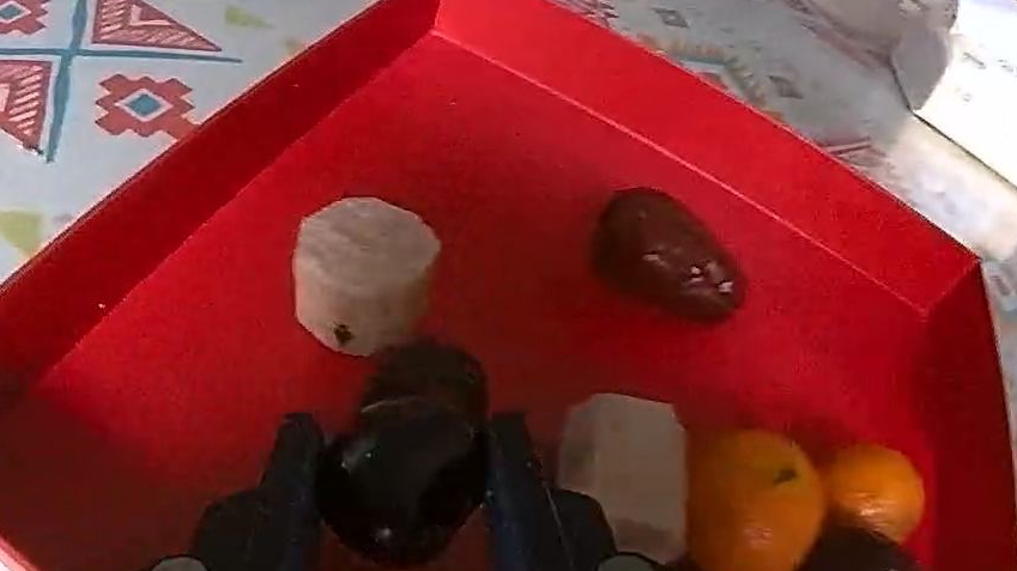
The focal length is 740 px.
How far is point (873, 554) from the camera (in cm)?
12.5
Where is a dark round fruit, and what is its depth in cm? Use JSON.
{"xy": [398, 485], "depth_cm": 10.8}
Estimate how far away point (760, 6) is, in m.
0.415
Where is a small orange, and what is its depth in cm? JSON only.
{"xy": [757, 502], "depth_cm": 13.0}
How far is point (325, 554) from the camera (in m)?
0.132
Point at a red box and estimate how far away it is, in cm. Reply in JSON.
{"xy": [125, 383], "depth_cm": 14.6}
